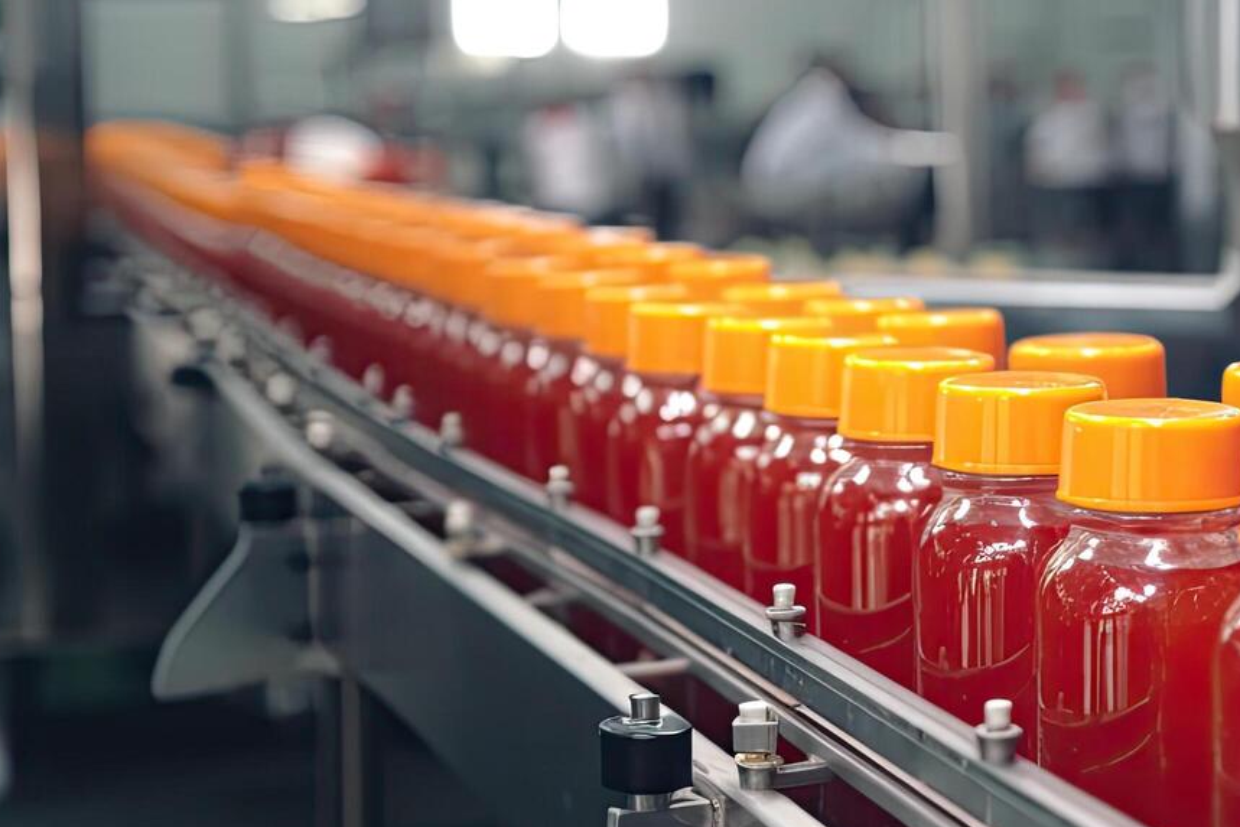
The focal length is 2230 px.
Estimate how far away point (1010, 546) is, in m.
0.747
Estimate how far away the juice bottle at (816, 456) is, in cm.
90.1
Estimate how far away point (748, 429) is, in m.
0.977
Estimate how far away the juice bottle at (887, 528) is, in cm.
82.2
